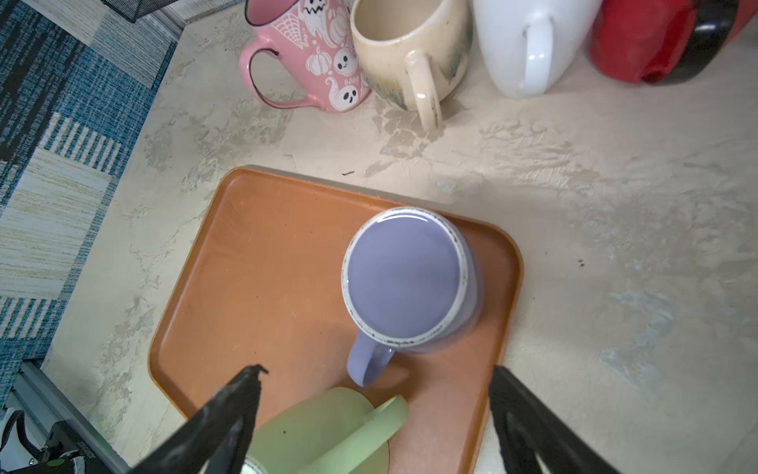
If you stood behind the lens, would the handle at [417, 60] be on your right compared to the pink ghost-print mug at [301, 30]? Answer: Yes.
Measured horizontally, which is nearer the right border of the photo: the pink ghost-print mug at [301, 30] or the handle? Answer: The handle.
